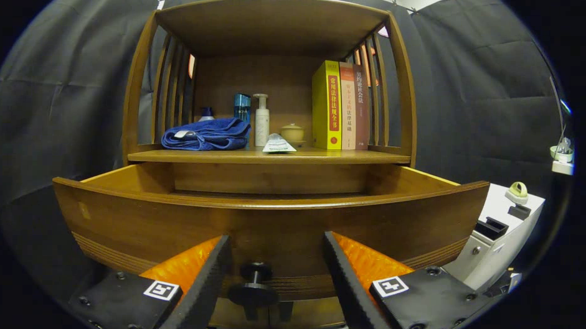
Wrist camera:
What depth does the camera see the folded blue towel at? Report lengths in m. Answer in a sentence. It may not be in the frame, in which case answer NOT_FOUND. Answer: It's about 0.408 metres away.
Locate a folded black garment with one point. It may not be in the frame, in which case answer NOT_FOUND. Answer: NOT_FOUND
Compared with the surface at <192, 27>, is the white pump bottle closer to the camera? It may not be in the frame, in which case answer NOT_FOUND. Answer: Nope.
Point to the wooden top shelf. It may not be in the frame, in which case answer NOT_FOUND. Answer: <271, 20>
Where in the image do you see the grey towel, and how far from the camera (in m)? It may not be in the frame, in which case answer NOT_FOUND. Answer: NOT_FOUND
